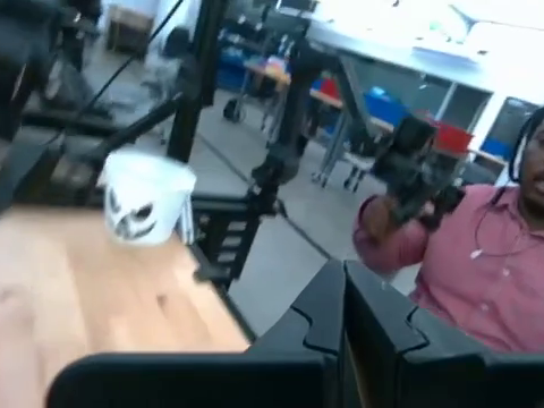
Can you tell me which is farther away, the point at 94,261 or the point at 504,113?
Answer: the point at 504,113
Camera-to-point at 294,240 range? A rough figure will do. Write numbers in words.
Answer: ten feet
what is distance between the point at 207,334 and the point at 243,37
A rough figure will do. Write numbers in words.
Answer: sixteen feet
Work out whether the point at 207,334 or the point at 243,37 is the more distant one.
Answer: the point at 243,37
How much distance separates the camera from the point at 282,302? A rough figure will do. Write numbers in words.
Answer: seven feet
